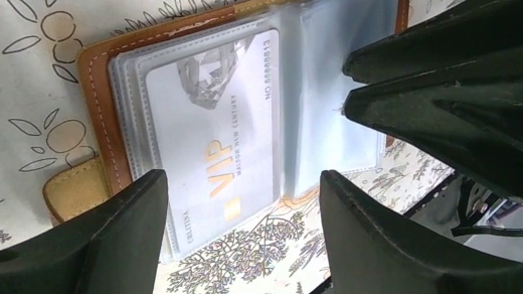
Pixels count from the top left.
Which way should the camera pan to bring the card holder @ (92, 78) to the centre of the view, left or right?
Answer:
left
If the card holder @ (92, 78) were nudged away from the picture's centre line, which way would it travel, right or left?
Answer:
left
